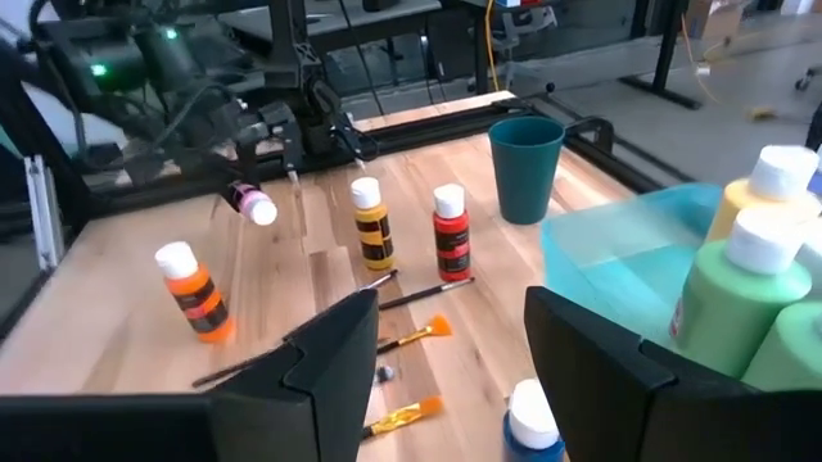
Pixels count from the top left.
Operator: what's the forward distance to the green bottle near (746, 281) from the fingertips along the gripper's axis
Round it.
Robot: About 8 cm along the axis.
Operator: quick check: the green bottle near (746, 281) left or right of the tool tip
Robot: I'm going with right.
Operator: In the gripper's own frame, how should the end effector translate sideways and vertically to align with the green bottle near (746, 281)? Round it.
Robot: The gripper should go 15 cm right and 4 cm down.
